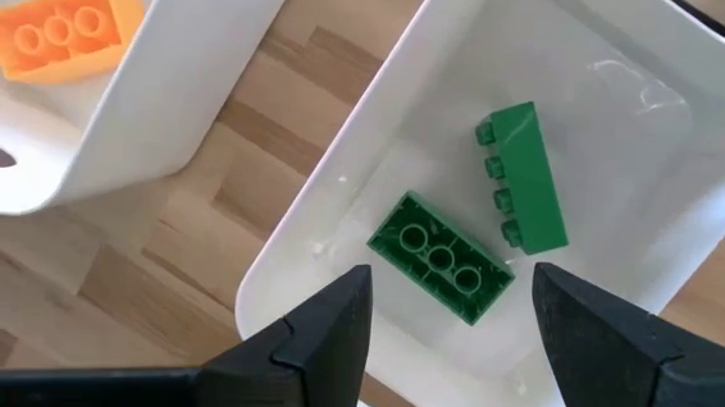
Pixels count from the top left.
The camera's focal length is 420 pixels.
**Which way is the orange block located at <67, 31> from the fingertips, left or right, and how far, in mm? Leave out the unit. Use signs: + is right.**
-179

**Would the gripper have to move left or right to meet the small green studded plastic brick located at <419, 242>?**
left

**How far left/right must the TCP travel to sit in line with the green block located at <507, 132>, in mm? Leave out the unit. Positive means right.**
29

